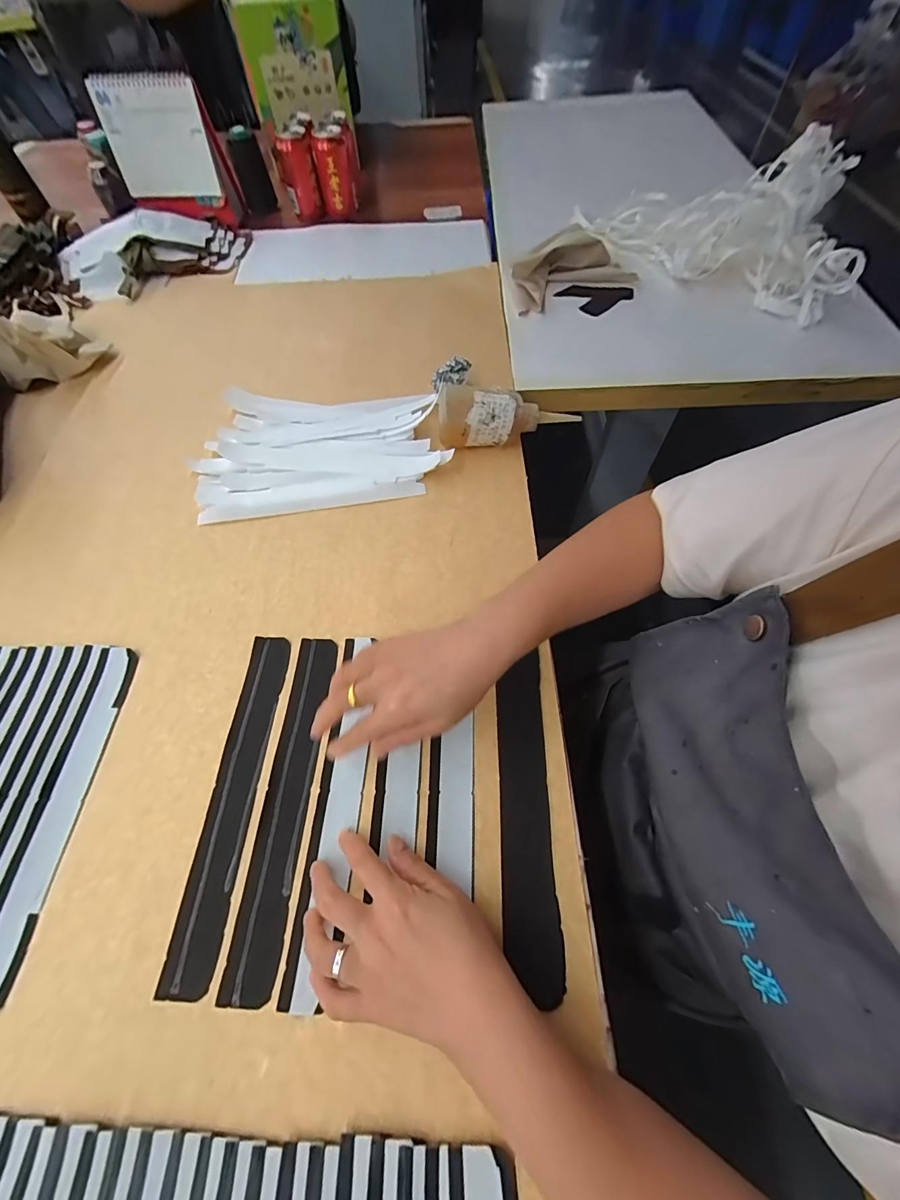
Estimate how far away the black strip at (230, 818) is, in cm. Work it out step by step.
Opposite edges: (282, 637), (179, 1001)
True span ≈ 31.2 cm
Apparent span = √((282 − 179)² + (1001 − 637)²) = 378 px
Focal length ≈ 410 px
Distance from the camera = focal length × true span / apparent span = 410 × 31.2 / 378 = 33.8 cm
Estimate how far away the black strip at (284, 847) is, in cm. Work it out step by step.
Opposite edges: (328, 641), (242, 1008)
True span ≈ 30.8 cm
Apparent span = √((328 − 242)² + (1008 − 641)²) = 377 px
Distance from the camera = focal length × true span / apparent span = 410 × 30.8 / 377 = 33.5 cm
